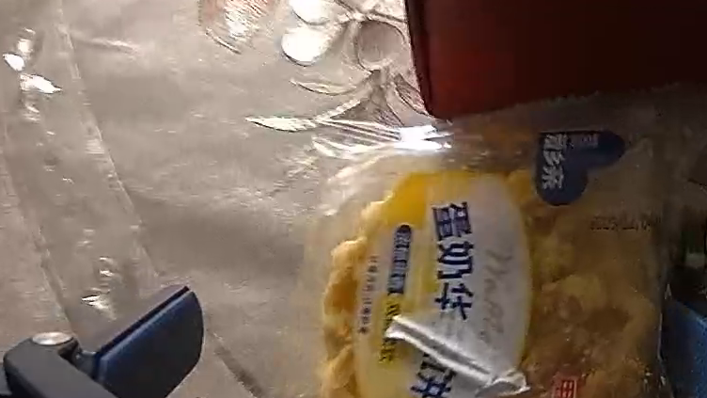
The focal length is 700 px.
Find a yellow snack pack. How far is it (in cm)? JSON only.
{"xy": [494, 262], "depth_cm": 13.6}
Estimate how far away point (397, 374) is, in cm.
12.7
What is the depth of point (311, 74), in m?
0.204
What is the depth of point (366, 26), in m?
0.211
